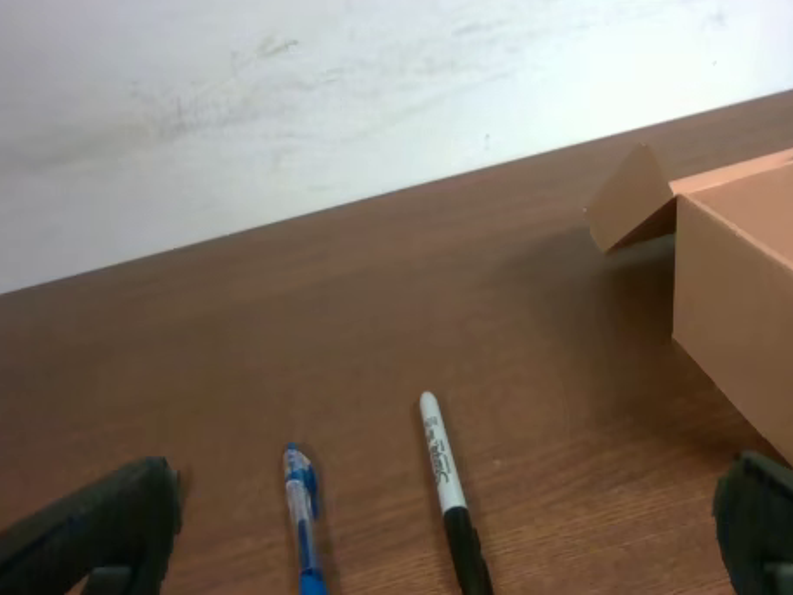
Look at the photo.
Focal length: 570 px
After a horizontal flip of the image, would the marker seen at [457, 531] sit on the right side of the blue pen seen at [299, 467]? No.
When the marker seen at [457, 531] and the blue pen seen at [299, 467] are slid together sideways, which edge of the blue pen seen at [299, 467] makes contact, right or left? Right.
